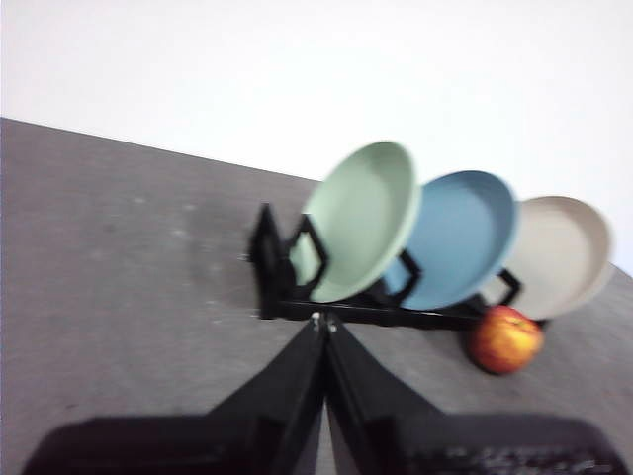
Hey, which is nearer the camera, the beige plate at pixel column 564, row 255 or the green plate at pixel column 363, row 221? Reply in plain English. Depth-wise, of the beige plate at pixel column 564, row 255 and the green plate at pixel column 363, row 221, the nearer is the green plate.
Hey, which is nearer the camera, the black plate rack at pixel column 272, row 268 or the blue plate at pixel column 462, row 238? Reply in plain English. Depth-wise, of the black plate rack at pixel column 272, row 268 and the blue plate at pixel column 462, row 238, the nearer is the black plate rack.
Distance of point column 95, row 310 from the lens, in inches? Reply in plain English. Relative to the camera, point column 95, row 310 sits at a depth of 15.8 inches.
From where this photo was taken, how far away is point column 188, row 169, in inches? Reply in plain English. In camera coordinates, point column 188, row 169 has a depth of 28.3 inches.
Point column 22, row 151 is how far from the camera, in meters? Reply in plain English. Looking through the camera, point column 22, row 151 is about 0.593 meters away.
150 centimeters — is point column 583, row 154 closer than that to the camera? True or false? true
